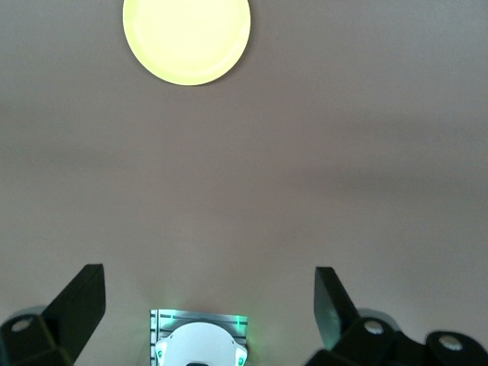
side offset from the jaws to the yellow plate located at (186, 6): 0.060 meters to the left
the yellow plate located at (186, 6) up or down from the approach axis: up
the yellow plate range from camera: 0.520 meters
